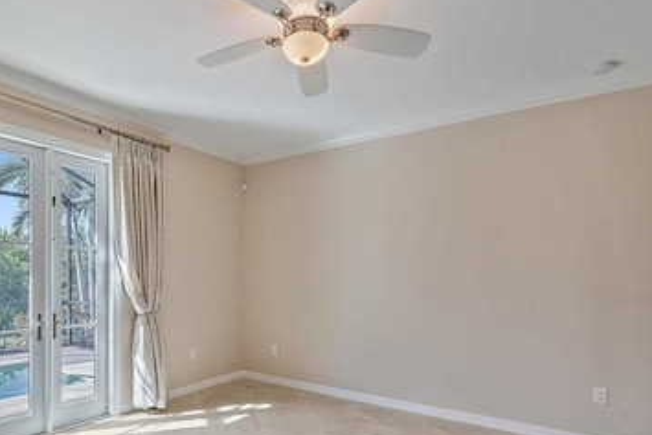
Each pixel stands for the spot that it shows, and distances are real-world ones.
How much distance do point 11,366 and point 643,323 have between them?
4.57 metres

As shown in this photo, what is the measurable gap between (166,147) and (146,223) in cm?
80

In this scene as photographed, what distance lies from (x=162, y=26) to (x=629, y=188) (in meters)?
3.32

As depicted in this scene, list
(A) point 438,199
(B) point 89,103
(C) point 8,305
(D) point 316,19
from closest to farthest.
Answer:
1. (D) point 316,19
2. (C) point 8,305
3. (B) point 89,103
4. (A) point 438,199

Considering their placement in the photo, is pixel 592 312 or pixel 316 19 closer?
pixel 316 19

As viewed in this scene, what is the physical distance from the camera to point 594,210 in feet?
11.6

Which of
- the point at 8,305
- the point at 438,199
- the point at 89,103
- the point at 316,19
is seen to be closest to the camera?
the point at 316,19

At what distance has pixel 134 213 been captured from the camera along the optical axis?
3.69m

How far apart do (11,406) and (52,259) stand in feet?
3.80

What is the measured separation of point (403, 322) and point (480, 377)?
2.61 ft

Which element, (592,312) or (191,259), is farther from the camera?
(191,259)

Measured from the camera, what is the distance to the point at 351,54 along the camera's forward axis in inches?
118

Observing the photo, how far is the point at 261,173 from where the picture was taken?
16.7 ft

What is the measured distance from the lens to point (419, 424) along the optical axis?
3617 millimetres

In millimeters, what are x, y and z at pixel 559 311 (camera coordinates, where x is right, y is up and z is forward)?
(1749, -769, 3555)

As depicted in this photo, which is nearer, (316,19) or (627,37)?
(316,19)

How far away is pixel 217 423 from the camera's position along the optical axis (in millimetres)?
3370

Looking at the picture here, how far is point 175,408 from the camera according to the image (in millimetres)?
3696

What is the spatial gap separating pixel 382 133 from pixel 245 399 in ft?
9.79

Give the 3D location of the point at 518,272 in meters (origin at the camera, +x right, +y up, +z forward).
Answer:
(1.51, -0.49, 3.73)

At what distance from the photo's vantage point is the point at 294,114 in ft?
13.0

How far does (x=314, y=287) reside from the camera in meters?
4.62

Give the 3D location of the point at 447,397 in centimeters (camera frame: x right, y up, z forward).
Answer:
(105, -165, 386)
